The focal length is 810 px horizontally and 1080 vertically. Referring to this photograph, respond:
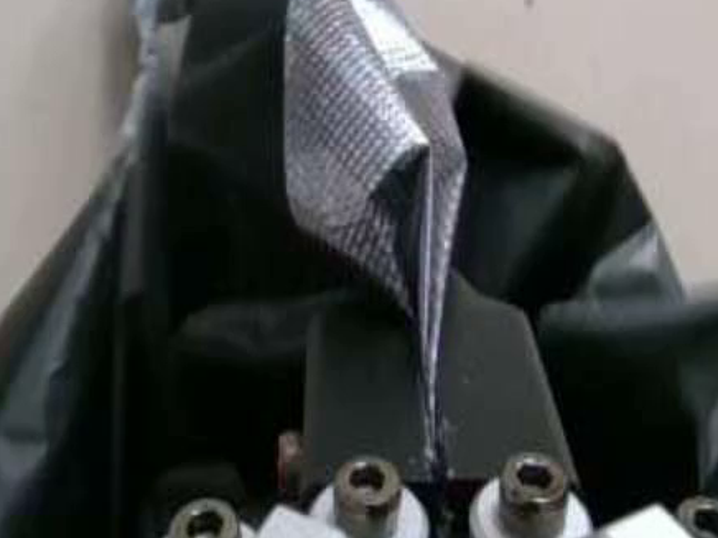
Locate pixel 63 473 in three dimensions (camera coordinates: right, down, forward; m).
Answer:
(-0.074, 0.038, 0.199)

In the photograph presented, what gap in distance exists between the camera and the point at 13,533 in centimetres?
19.0

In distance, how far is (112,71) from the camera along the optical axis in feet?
0.857

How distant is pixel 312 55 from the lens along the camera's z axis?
0.142 metres

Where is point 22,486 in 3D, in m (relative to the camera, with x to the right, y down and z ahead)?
(-0.082, 0.040, 0.193)

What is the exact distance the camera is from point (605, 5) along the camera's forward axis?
1.299ft

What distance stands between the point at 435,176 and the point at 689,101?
34.1 cm

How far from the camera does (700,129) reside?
43.1cm

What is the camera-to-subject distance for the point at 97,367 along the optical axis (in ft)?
0.679

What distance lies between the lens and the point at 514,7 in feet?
1.190

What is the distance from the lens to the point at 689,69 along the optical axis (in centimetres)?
42.9

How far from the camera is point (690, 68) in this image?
0.429 m

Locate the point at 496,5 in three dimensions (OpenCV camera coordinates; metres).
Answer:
(0.060, -0.087, 0.357)
